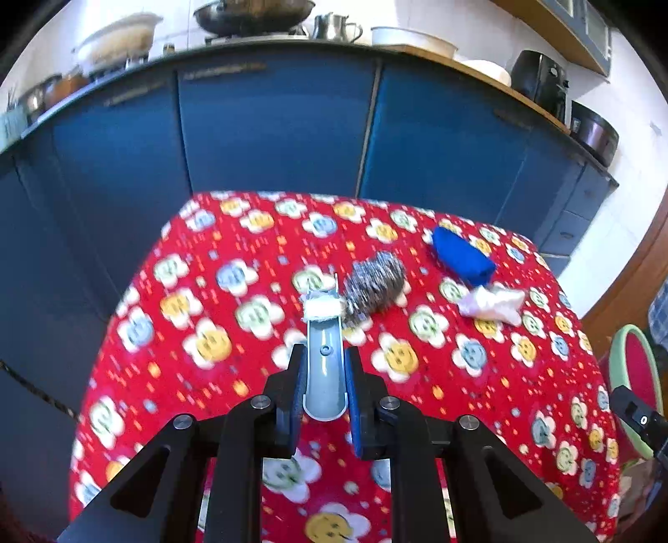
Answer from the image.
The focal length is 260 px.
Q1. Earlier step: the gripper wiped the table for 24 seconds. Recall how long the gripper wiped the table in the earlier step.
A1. 24 seconds

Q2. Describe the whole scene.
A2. A black gripper reaches over a table with a red flowered cover, with a light blue handled tool between its jaws. A silvery steel-wool scrubber, a blue bundle and a crumpled pale wrapper also lie on the table. Behind it are dark blue kitchen cabinets and a counter holding pots, bowls and appliances.

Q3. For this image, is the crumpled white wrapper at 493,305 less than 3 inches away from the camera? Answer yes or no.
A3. no

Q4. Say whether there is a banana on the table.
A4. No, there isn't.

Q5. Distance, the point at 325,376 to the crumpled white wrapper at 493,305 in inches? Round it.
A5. 7

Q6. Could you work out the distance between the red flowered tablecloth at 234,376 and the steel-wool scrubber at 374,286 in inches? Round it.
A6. 5

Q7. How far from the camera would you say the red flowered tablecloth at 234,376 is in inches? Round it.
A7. 7

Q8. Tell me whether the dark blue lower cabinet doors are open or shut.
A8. The dark blue lower cabinet doors are shut.

